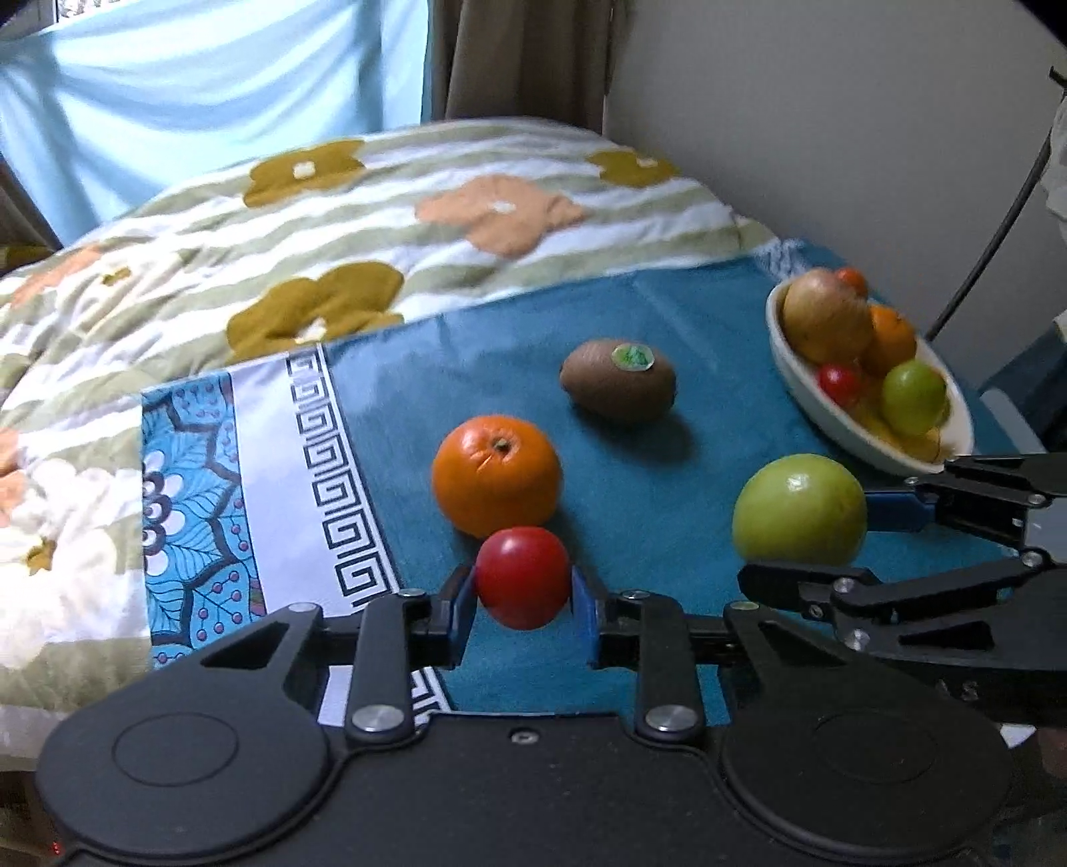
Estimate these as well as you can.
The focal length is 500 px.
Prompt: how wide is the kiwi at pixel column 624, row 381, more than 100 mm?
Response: no

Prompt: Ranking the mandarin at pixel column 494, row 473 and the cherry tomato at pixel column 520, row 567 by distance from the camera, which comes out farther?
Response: The mandarin is more distant.

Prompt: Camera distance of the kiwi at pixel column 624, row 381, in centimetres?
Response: The camera is 25.8 cm from the kiwi at pixel column 624, row 381.

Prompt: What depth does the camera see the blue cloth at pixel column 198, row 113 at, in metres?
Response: The camera is 0.871 m from the blue cloth at pixel column 198, row 113.

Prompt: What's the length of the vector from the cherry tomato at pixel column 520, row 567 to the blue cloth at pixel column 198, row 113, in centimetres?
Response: Around 150.7 cm, point to point.

